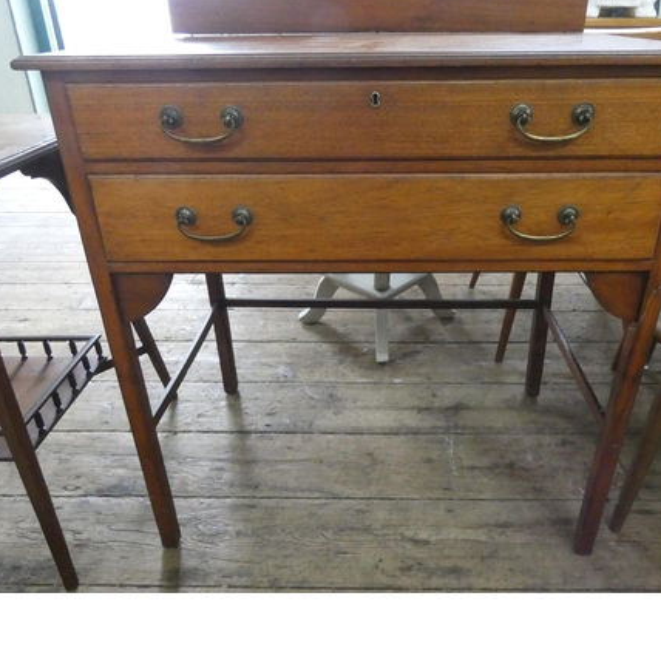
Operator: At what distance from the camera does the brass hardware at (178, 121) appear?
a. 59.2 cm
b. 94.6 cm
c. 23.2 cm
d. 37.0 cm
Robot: b
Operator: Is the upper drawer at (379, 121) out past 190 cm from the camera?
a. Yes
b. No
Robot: b
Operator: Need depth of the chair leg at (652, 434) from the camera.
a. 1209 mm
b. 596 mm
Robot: a
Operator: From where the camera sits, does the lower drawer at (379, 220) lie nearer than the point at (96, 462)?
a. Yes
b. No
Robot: a
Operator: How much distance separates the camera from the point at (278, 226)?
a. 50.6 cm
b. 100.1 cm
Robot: b
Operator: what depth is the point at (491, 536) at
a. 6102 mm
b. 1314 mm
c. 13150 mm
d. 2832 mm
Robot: b
